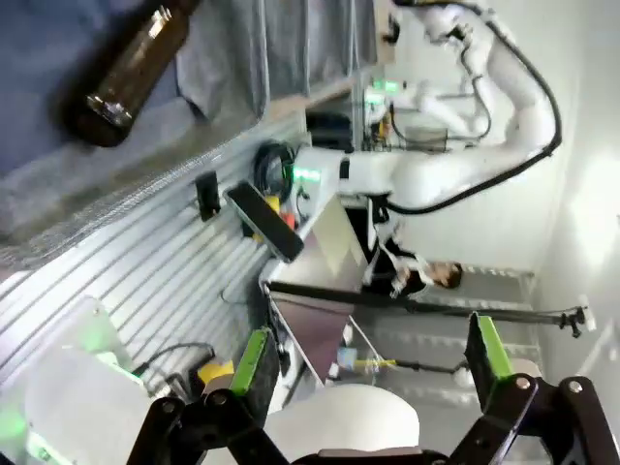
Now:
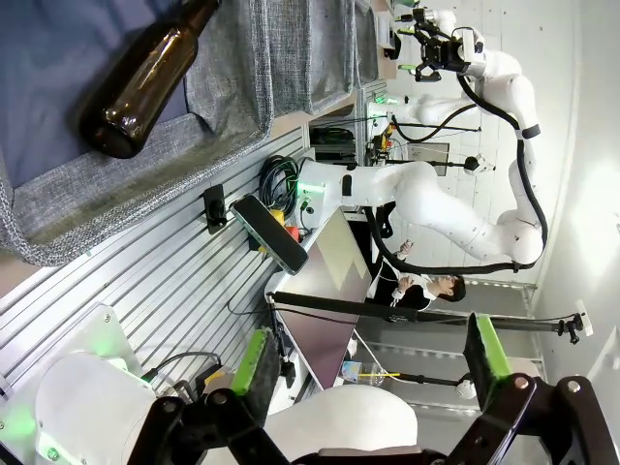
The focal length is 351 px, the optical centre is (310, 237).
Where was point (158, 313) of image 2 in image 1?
[150, 304]
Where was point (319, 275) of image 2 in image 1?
[314, 263]
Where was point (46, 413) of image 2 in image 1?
[35, 412]
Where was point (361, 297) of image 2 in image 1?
[358, 285]
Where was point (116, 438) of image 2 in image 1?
[108, 437]
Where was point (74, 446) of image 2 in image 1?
[65, 446]
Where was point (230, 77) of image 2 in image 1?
[223, 59]
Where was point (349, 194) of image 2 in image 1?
[346, 178]
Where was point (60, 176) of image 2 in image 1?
[40, 168]
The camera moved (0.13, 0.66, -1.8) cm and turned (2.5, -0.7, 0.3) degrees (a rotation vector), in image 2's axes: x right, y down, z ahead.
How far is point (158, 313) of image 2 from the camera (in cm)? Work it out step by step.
Same point in image 1: (150, 304)
Lens distortion: too large to triangulate
Depth by eye ≈ 51.3 cm
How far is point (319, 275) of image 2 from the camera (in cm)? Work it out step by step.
Same point in image 1: (314, 263)
Lens distortion: small
With the camera's turn undone = (314, 263) rotated by (-2.5, 0.7, -0.3) degrees = (318, 278)
Shift in y = 278 − 275 = 3 px, too small to triangulate
Depth by eye ≈ 103.5 cm
